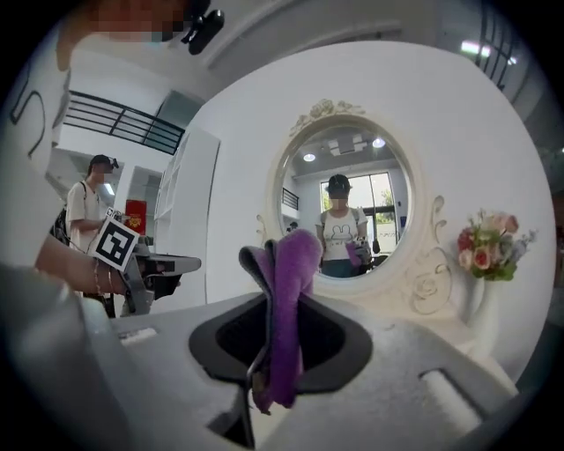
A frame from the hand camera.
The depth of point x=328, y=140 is 0.467 meters.
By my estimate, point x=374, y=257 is 0.335 meters from the camera.
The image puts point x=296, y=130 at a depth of 0.478 meters.
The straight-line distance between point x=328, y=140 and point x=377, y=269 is 0.494 meters.
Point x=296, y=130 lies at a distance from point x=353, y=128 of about 0.228 meters.
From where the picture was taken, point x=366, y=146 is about 0.385 meters away.
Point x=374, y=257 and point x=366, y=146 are 0.376 meters apart.
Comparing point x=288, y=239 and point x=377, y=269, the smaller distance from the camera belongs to point x=288, y=239.
